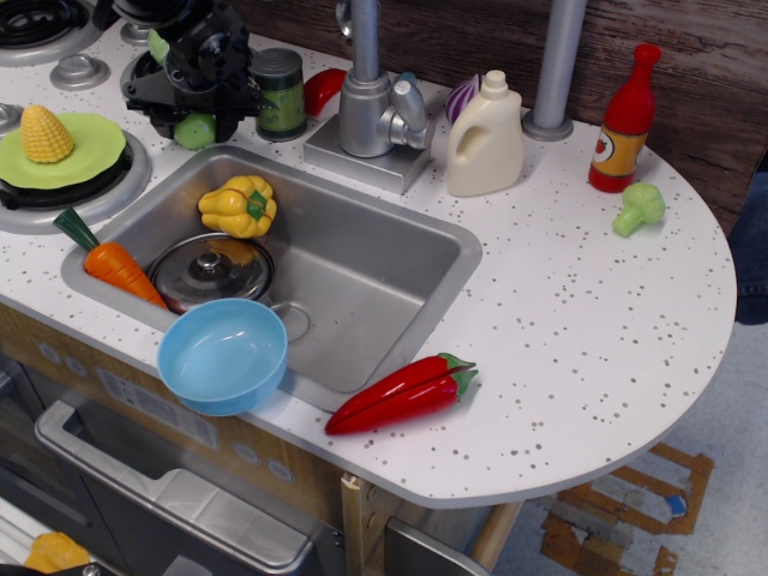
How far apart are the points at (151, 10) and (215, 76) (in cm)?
11.9
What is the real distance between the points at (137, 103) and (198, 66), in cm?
10.7
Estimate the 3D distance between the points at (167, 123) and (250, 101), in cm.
6.8
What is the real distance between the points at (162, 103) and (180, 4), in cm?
18.5
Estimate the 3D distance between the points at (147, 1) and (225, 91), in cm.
19.2
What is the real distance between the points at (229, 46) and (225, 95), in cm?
10.2
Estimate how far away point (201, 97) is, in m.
0.534
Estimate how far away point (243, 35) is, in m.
0.486
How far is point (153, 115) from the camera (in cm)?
55.7
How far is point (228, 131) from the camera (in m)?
0.592
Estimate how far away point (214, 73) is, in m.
0.481
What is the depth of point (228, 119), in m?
0.571
